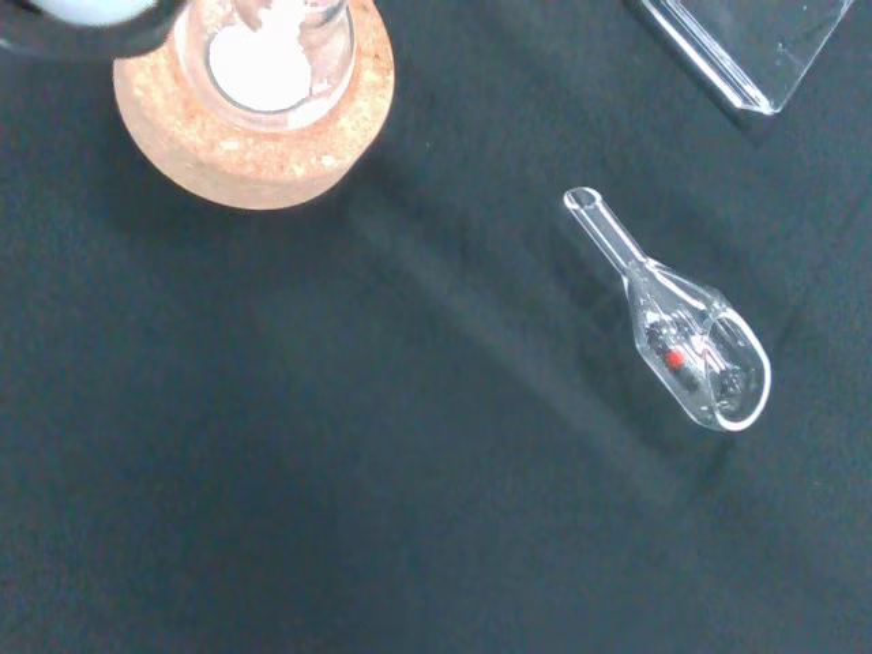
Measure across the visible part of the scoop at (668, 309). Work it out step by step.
True size ~ 10.7 cm
Opposite edges: (572, 190), (756, 418)
Size in pixels = sqrt((756 - 572)**2 + (418 - 190)**2) = 293 px
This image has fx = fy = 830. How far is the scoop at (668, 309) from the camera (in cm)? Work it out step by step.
Distance from the camera = focal length * true size / size in pixels = 830 * 10.7 / 293 = 30.3 cm
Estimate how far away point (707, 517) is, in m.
0.308
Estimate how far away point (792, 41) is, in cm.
36.8
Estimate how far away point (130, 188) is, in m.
0.246
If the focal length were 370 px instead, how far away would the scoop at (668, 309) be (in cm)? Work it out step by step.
Distance from the camera = focal length * true size / size in pixels = 370 * 10.7 / 293 = 13.5 cm
